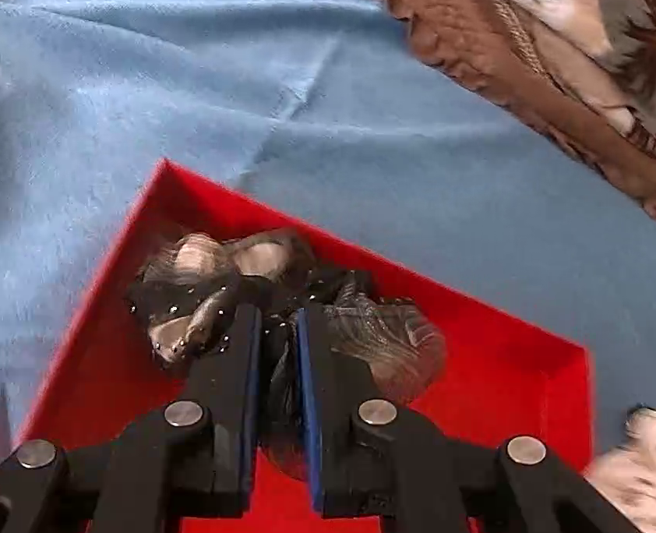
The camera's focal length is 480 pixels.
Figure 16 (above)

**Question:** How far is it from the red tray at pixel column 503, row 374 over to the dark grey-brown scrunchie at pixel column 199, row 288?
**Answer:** approx. 0.172 meters

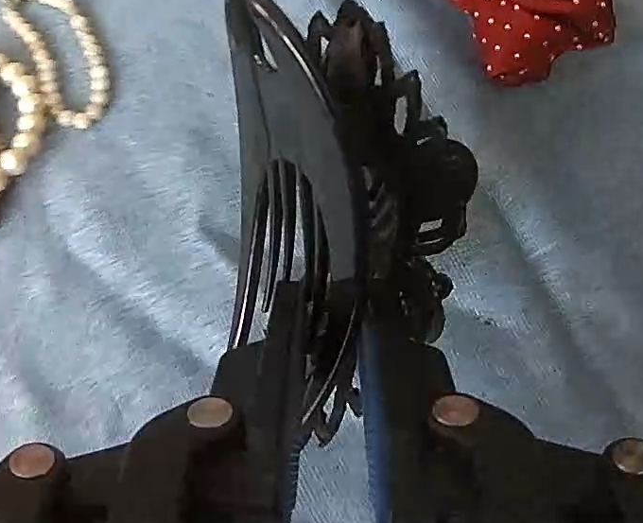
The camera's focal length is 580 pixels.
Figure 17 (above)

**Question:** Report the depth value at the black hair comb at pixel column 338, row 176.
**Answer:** approx. 0.105 meters

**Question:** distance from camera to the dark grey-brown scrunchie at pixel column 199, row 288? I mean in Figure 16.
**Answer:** approx. 0.141 meters

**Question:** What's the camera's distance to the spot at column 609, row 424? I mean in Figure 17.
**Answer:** approx. 0.165 meters

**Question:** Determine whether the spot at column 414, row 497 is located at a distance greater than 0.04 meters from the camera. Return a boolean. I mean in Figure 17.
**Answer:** true

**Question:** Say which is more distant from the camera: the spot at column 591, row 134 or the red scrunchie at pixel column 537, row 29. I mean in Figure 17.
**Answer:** the spot at column 591, row 134

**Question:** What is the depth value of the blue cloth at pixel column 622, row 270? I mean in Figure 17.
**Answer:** approx. 0.180 meters

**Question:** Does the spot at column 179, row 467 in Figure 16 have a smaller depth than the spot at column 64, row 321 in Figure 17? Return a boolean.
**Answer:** true

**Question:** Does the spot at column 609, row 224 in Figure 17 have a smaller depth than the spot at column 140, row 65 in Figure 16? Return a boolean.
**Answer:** true

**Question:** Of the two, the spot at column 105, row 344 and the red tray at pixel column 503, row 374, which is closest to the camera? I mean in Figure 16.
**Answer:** the spot at column 105, row 344

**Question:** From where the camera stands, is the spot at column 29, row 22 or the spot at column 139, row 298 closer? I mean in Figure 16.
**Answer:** the spot at column 139, row 298

